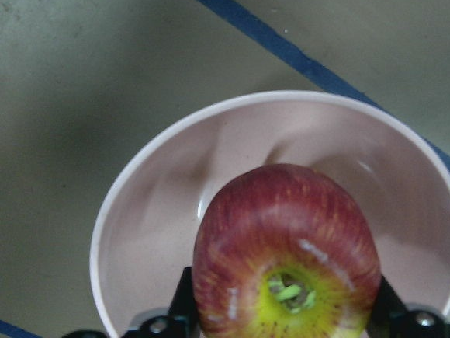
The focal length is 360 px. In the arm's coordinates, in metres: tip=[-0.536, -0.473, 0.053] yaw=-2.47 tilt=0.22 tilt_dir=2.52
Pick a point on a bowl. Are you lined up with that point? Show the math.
Bowl: at (402, 186)
Going straight down, the gripper lands at: (265, 221)
Offset right in the picture ~ 0.066 m
Offset up in the picture ~ 0.032 m
Picture right, in the arm's axes = (cos(yaw), sin(yaw)) = (cos(-2.47), sin(-2.47)) = (-0.783, -0.622)
Picture up, in the arm's axes = (-sin(yaw), cos(yaw)) = (0.622, -0.783)
Move = offset right * picture right + offset up * picture up = 0.066 * (-0.783, -0.622) + 0.032 * (0.622, -0.783) = (-0.032, -0.066) m
New position = tip + move = (-0.536, -0.473) + (-0.032, -0.066) = (-0.568, -0.539) m
Distance to move = sqrt((-0.032)**2 + (-0.066)**2) = 0.073 m
Lined up (within 0.02 m)? 0.073 >= 0.02, so no
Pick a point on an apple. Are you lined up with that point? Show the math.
Apple: at (287, 260)
Going straight down, the gripper lands at: (265, 221)
Offset right in the picture ~ -0.001 m
Offset up in the picture ~ 0.030 m, ignoring height (the point only appears below the landing spot because of the viewpoint)
Picture right, in the arm's axes = (cos(yaw), sin(yaw)) = (cos(-2.47), sin(-2.47)) = (-0.783, -0.622)
Picture up, in the arm's axes = (-sin(yaw), cos(yaw)) = (0.622, -0.783)
Move = offset right * picture right + offset up * picture up = -0.001 * (-0.783, -0.622) + 0.030 * (0.622, -0.783) = (0.019, -0.023) m
New position = tip + move = (-0.536, -0.473) + (0.019, -0.023) = (-0.517, -0.496) m
Distance to move = sqrt(0.019**2 + (-0.023)**2) = 0.030 m
Lined up (within 0.02 m)? 0.030 >= 0.02, so no
